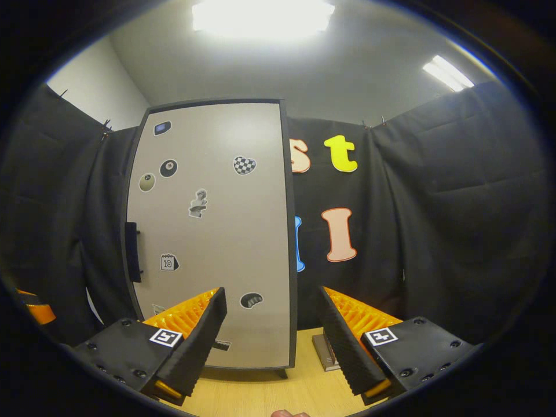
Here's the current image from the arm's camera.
Prompt: Does the camera see pixel <333, 167> from a shorter distance than pixel <172, 297>?
Response: No.

Prompt: How far are the cabinet door @ <212, 231> and pixel <325, 283> from each other?
Response: 91.0 centimetres.

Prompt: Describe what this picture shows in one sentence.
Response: A fisheye view past two black and orange gripper fingers shows a pale, dark-edged door-like panel dotted with stickers, with black curtains and large colourful letters behind it.

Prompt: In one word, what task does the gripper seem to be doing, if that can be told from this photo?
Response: Unclear

Prompt: Camera distance of the cabinet door @ <212, 231>?
Response: 34.4 centimetres.

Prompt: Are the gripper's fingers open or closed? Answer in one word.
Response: Open

